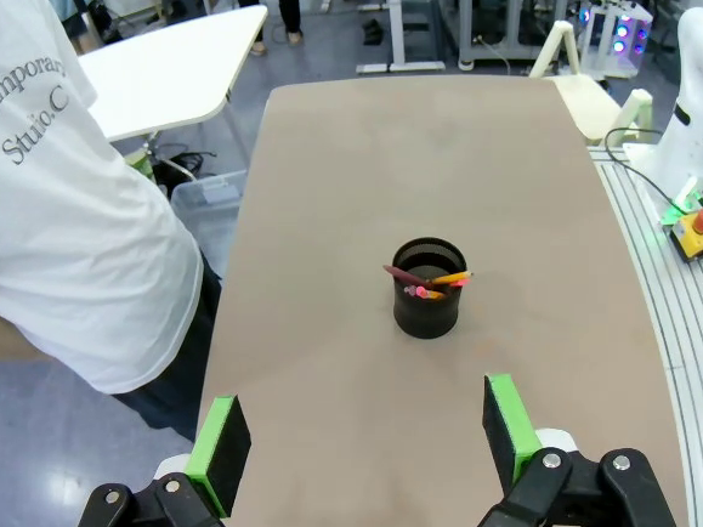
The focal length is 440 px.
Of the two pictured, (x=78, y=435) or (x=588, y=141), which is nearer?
(x=588, y=141)

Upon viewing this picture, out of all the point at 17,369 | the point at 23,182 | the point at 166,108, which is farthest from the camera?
the point at 17,369

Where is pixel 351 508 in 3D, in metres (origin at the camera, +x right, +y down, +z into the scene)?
(-0.001, 0.268, 0.431)

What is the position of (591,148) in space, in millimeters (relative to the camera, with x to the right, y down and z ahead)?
(542, -263, 872)

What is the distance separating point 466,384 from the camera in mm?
497

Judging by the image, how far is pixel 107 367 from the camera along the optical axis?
0.593m

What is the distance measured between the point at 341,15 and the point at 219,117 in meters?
1.433

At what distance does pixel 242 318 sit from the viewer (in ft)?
1.907

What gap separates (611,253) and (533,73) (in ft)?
2.705

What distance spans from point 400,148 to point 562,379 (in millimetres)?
455

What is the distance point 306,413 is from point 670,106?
285.2 cm

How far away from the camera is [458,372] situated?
506 millimetres

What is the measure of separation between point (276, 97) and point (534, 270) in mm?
616

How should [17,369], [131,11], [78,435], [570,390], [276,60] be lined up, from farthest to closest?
[131,11]
[276,60]
[17,369]
[78,435]
[570,390]

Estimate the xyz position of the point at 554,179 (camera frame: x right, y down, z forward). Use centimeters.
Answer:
(33.1, -14.0, 65.9)

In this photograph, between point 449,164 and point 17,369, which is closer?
point 449,164

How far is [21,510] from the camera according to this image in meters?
1.256

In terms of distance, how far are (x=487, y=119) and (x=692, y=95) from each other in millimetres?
412

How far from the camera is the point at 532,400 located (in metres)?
0.474

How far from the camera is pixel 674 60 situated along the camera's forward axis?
2192 mm

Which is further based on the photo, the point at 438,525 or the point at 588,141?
the point at 588,141

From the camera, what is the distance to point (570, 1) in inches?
78.04

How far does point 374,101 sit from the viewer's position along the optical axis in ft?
2.683
